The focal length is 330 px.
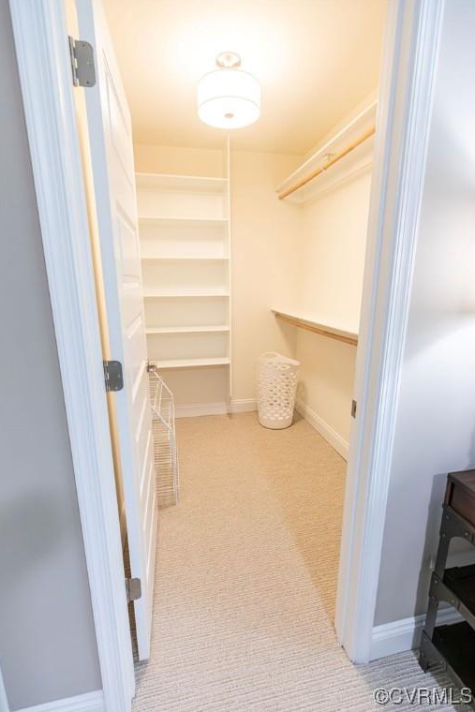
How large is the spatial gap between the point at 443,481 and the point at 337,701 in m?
0.80

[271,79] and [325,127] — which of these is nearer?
[271,79]

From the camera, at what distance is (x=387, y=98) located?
859 millimetres

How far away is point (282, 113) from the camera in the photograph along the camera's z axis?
2.23 meters

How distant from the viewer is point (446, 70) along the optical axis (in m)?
0.82

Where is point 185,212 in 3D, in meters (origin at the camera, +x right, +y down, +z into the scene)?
(-0.47, -1.28, 2.89)

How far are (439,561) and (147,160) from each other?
10.6 feet

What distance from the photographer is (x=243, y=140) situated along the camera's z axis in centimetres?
266

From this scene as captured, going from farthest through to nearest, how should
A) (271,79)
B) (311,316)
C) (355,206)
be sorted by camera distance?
(311,316) > (355,206) > (271,79)

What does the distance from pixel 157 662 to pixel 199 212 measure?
117 inches

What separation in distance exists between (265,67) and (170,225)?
4.66 ft

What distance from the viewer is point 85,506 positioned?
86 cm

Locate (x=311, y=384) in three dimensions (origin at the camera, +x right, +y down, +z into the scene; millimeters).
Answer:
(701, 271, 3088)

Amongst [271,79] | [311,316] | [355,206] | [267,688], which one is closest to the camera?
[267,688]

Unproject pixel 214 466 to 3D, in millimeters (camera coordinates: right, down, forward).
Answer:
(-177, 830, 2452)

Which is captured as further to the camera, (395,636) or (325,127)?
(325,127)

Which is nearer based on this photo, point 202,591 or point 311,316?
point 202,591

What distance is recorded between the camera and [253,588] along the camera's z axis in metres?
1.47

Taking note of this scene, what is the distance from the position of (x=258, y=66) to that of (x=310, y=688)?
2764 millimetres

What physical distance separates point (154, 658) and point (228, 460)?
4.54 ft

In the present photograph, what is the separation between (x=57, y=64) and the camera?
667 millimetres

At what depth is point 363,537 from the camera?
3.54 feet

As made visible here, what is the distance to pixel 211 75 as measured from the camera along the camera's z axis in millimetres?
1604
